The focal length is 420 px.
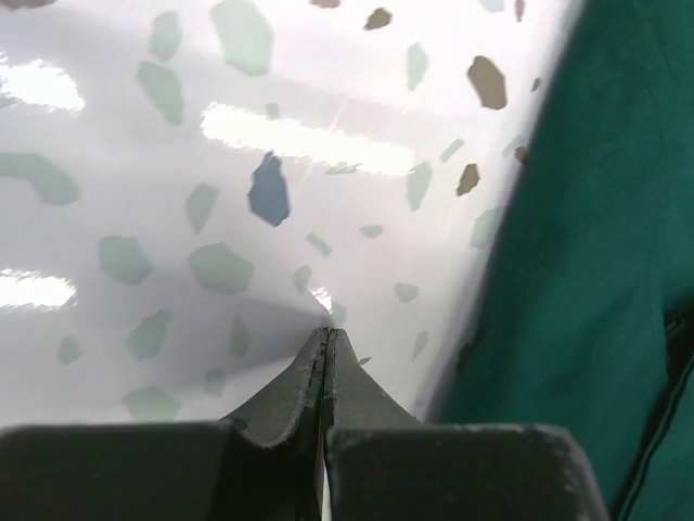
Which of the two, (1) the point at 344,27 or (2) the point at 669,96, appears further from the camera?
(2) the point at 669,96

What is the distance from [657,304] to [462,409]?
0.393 feet

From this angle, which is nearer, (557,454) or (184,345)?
(557,454)

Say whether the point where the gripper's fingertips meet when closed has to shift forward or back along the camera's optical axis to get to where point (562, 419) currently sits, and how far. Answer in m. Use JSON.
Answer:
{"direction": "forward", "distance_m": 0.020}

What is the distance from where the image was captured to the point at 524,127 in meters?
0.157

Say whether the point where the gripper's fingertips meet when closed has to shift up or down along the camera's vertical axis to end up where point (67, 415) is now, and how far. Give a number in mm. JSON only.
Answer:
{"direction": "down", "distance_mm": 20}

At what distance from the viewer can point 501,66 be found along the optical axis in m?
0.144

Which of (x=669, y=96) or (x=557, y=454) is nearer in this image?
(x=557, y=454)

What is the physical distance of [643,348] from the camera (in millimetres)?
200

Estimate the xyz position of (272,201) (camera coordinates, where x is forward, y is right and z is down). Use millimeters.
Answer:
(127, -25, -19)

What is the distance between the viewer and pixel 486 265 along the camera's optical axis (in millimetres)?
172

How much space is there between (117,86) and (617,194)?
6.52 inches

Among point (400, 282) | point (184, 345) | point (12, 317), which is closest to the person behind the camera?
point (12, 317)

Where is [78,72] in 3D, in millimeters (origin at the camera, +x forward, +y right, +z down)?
(98, -65, -45)

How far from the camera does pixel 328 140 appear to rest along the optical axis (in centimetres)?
12.8

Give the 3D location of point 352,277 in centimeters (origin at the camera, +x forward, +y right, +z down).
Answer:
(14.8, 0.0, 0.5)

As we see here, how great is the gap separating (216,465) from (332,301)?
0.116 m

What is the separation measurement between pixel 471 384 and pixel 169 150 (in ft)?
0.453

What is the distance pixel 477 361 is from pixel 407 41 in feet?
0.394

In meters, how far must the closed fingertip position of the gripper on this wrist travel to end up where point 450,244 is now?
0.056

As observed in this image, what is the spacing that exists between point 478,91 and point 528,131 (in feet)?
0.095

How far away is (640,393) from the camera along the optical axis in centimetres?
20.1

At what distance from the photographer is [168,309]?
0.411ft

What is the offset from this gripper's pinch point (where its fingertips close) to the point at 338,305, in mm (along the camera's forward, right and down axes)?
(1, 3, -10)

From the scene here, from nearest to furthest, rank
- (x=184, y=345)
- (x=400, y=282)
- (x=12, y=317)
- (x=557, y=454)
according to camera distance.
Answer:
(x=557, y=454) < (x=12, y=317) < (x=184, y=345) < (x=400, y=282)

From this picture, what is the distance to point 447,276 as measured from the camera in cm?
16.5

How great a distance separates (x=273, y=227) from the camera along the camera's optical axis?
130mm
